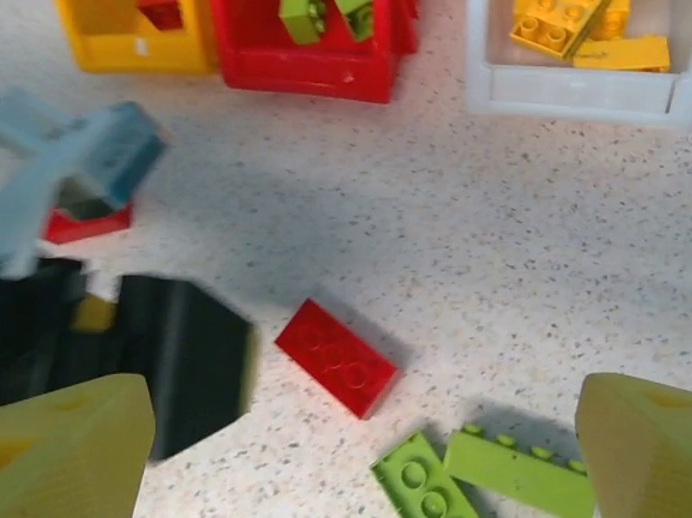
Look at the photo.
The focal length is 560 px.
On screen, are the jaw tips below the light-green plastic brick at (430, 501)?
no
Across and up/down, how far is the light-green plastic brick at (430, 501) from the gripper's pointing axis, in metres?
0.034 m to the right, then 0.176 m down
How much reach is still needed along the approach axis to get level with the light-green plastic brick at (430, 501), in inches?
4.1 in
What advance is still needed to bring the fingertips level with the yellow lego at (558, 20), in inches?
9.4 in
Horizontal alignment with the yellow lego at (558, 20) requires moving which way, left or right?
right
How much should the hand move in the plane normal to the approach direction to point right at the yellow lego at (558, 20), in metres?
0.107 m to the right, then 0.026 m up
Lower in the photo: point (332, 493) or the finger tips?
point (332, 493)
